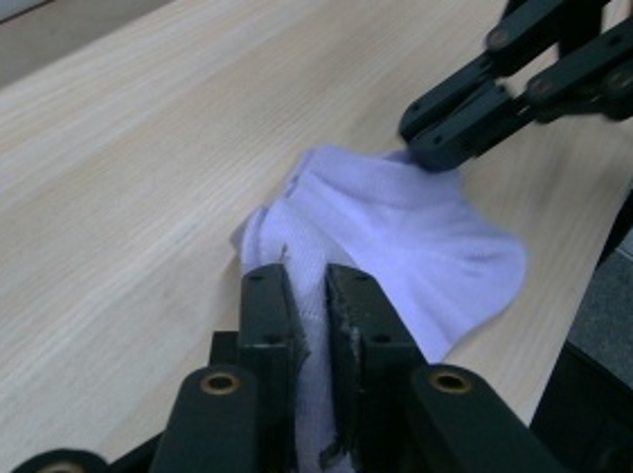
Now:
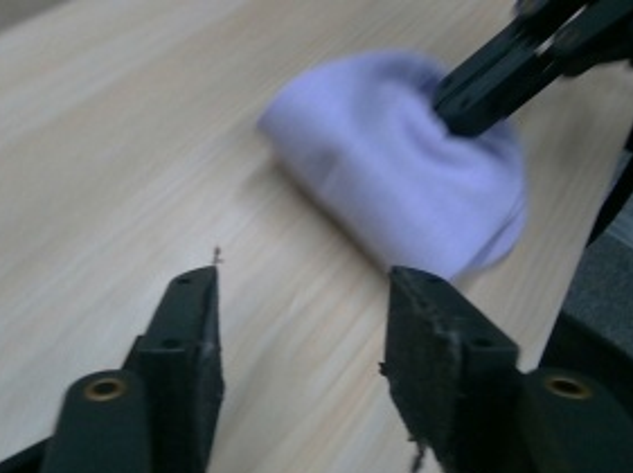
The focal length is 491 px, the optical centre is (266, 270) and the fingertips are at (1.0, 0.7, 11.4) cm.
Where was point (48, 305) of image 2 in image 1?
[67, 360]
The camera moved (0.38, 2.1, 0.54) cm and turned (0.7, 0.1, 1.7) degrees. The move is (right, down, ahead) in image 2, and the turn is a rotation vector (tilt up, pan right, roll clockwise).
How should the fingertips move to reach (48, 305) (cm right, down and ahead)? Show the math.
Match in image 1: (67, 360)
Lens distortion: small
Without the rotation = (67, 360) rotated by (-0.7, -0.1, -1.7) degrees = (68, 372)
Parallax in y = 372 - 305 = 67 px
Pixels from centre = 372 - 270 = 102 px
Depth = (focal length * move down - pixels from centre * move ahead) / parallax = (491 * 2.1 - 102 * 0.54) / 67 = (1031.1 - 55.08) / 67 = 976.02 / 67 = 14.6 cm
Right of the camera = (x - centre x) * depth / focal length = (48 - 266) * 14.6 / 491 = -6.5 cm
Down from the camera = (y - centre y) * depth / focal length = (305 - 270) * 14.6 / 491 = 1.0 cm
Offset = (right, down, depth) - fingertips = (-6.5, 1.0, 14.6) - (1.0, 0.7, 11.4) = (-7.5, 0.3, 3.2) cm
If I closed now, would that point be between the fingertips? no
